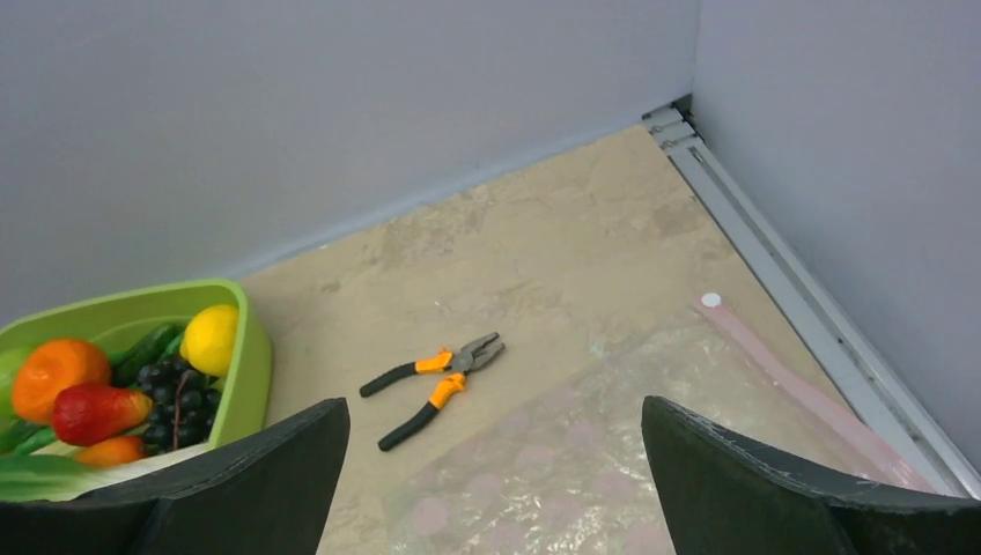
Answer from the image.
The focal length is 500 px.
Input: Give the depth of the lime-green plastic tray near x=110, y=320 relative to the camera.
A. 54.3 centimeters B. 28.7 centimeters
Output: A. 54.3 centimeters
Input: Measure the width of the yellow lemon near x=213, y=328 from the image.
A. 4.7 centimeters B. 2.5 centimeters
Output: A. 4.7 centimeters
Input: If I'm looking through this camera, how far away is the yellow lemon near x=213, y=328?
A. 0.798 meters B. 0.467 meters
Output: B. 0.467 meters
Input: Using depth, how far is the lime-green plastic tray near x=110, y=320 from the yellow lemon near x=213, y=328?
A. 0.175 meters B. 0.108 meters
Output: A. 0.175 meters
